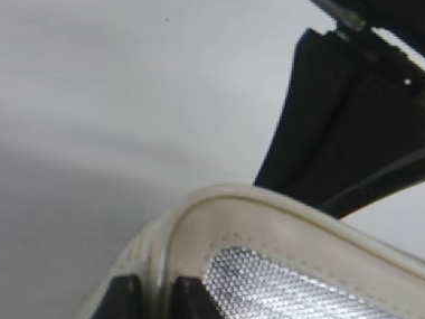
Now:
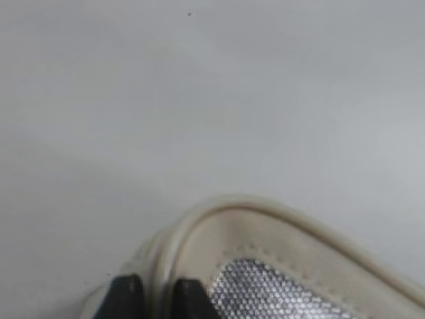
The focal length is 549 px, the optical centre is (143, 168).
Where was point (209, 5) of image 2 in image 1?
[182, 0]
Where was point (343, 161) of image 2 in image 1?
hidden
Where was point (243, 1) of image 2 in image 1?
out of view
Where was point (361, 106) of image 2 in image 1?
hidden
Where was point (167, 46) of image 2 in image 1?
[143, 44]
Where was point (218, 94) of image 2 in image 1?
[198, 87]
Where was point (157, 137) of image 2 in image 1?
[140, 134]
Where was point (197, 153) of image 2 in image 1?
[181, 147]
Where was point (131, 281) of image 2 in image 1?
on the gripper
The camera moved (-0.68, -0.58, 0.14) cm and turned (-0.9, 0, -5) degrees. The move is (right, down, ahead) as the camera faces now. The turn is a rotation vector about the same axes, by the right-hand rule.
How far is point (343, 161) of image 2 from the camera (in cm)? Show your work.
In image 1: hidden, so can't triangulate
Estimated depth: about 28.5 cm
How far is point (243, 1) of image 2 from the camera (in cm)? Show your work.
In image 1: out of view, so can't triangulate
Estimated depth: about 30.1 cm
